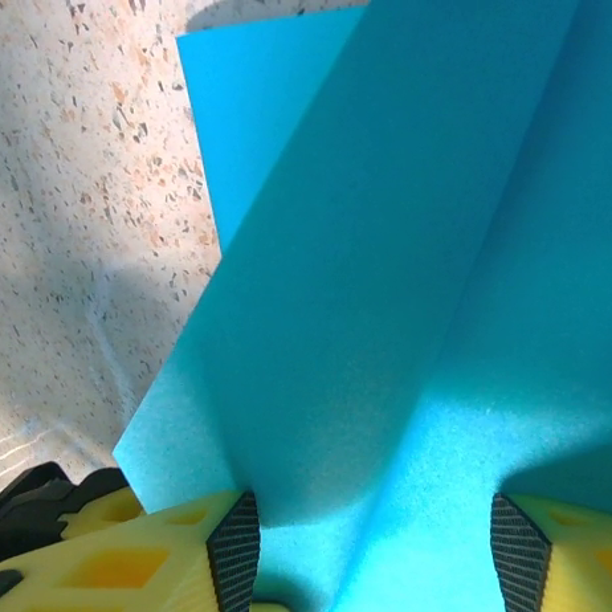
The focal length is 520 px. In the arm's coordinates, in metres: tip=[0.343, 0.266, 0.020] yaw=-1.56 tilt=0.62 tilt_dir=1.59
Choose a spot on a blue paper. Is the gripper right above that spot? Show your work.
Blue paper: at (375, 376)
Spot straight below the gripper: (403, 487)
Offset right in the picture ≈ -0.004 m
Offset up in the picture ≈ 0.026 m
Picture right, in the arm's axes = (cos(yaw), sin(yaw)) = (cos(-1.56), sin(-1.56)) = (0.011, -1.000)
Picture up, in the arm's axes = (-sin(yaw), cos(yaw)) = (1.000, 0.011)
Move = offset right × picture right + offset up × picture up = -0.004 × (0.011, -1.000) + 0.026 × (1.000, 0.011) = (0.026, 0.004) m
New position = tip + move = (0.343, 0.266) + (0.026, 0.004) = (0.369, 0.270) m
Distance to move = √(0.026² + 0.004²) = 0.026 m
Lined up (within 0.02 m)? 0.026 ≥ 0.02, so no
